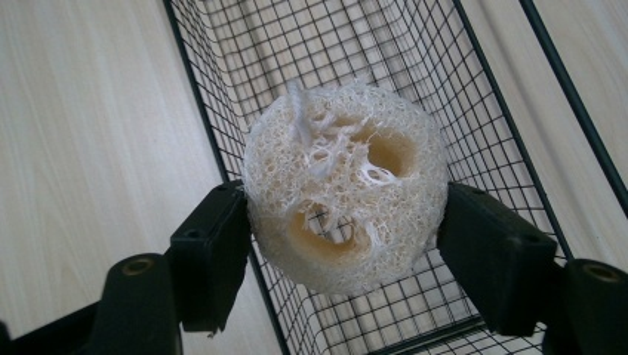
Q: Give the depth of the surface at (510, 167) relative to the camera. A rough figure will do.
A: 23 cm.
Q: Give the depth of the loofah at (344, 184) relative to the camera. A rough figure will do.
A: 7 cm.
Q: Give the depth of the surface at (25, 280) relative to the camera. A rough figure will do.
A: 25 cm.
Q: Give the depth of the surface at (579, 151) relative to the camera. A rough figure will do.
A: 23 cm.
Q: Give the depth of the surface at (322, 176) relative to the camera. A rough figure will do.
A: 7 cm.
